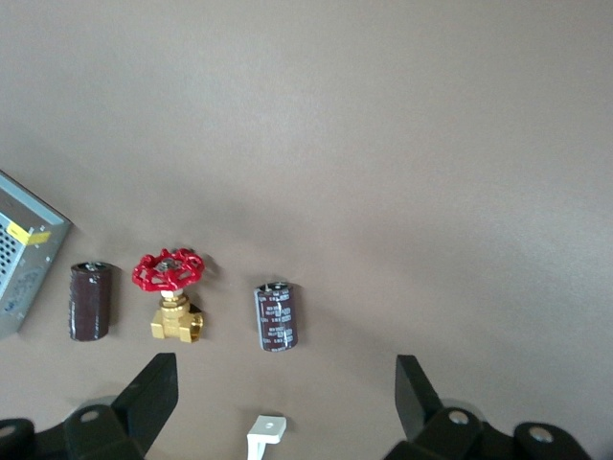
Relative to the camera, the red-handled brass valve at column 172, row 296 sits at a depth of 0.286 meters.
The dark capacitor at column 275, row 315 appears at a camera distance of 0.275 meters.
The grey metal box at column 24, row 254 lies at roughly 0.293 meters from the camera.
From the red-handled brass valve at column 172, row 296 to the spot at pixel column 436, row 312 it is 0.202 meters.
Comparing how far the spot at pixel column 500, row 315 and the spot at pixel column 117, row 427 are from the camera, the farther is the spot at pixel column 500, row 315.
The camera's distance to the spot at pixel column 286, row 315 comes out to 0.277 meters.
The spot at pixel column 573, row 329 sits 0.267 meters from the camera.
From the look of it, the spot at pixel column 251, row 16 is 0.272 meters from the camera.
